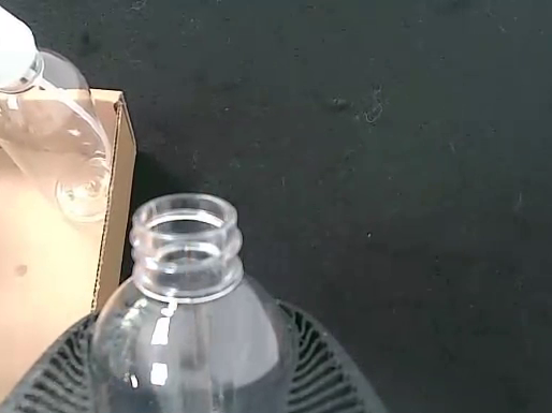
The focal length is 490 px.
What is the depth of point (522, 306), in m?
0.243
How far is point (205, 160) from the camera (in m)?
0.271
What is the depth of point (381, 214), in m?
0.259
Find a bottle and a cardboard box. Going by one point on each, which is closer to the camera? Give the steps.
Bottle: pixel (191, 358), depth ≈ 10.0 cm
Cardboard box: pixel (2, 274), depth ≈ 25.3 cm
Comparison: 10.0 < 25.3
Closer: bottle
